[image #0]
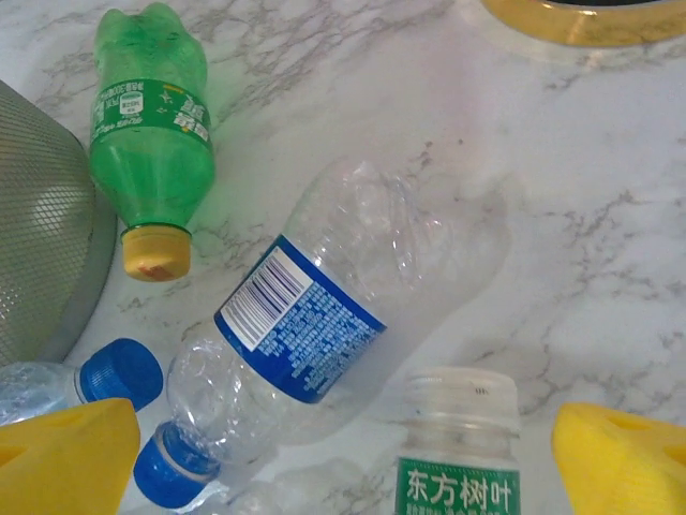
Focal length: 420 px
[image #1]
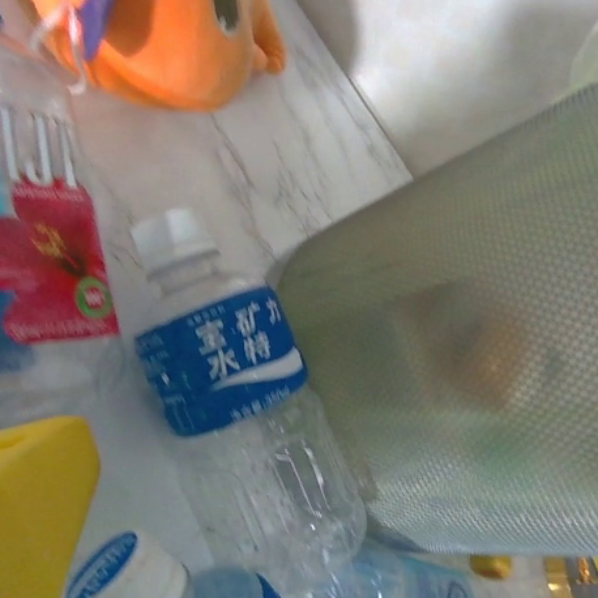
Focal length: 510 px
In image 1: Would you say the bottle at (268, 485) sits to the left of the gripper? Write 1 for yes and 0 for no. 1
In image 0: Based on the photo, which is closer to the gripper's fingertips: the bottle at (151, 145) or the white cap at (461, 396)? white cap
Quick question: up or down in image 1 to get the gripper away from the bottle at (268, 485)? up
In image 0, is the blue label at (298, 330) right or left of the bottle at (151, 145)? right
